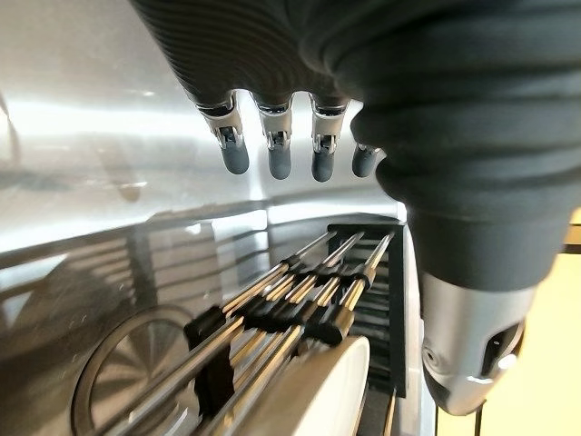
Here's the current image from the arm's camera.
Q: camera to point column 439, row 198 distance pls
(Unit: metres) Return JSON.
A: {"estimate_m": 0.061}
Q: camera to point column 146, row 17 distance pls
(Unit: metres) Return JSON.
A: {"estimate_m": 0.065}
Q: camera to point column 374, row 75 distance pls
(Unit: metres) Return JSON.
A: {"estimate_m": 0.055}
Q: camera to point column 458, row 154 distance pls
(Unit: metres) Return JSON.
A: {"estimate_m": 0.054}
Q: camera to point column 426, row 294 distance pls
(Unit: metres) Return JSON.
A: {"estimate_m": 0.081}
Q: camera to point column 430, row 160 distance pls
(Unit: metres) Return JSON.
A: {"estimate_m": 0.058}
